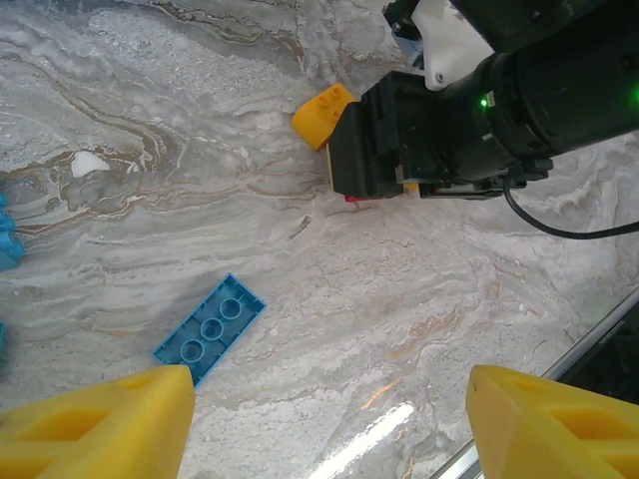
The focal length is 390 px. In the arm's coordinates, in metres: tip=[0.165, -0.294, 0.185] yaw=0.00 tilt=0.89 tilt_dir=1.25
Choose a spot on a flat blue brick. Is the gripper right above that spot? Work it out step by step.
Flat blue brick: pixel (210, 327)
Spot straight below the gripper: (231, 393)
Error right in the image ≈ -0.019 m
Error up in the image ≈ 0.036 m
Image right, in the arm's axes = (cos(yaw), sin(yaw)) = (cos(0.00), sin(0.00)) = (1.000, 0.000)
Image up, in the arm's axes = (-sin(yaw), cos(yaw)) = (0.000, 1.000)
Move = error right × image right + error up × image up = -0.019 × (1.000, 0.000) + 0.036 × (0.000, 1.000) = (-0.019, 0.036) m
Goal = tip + move = (0.165, -0.294) + (-0.019, 0.036) = (0.146, -0.258) m
Distance to move = √((-0.019)² + 0.036²) = 0.041 m
Lined up (within 0.02 m)? 0.041 ≥ 0.02, so no
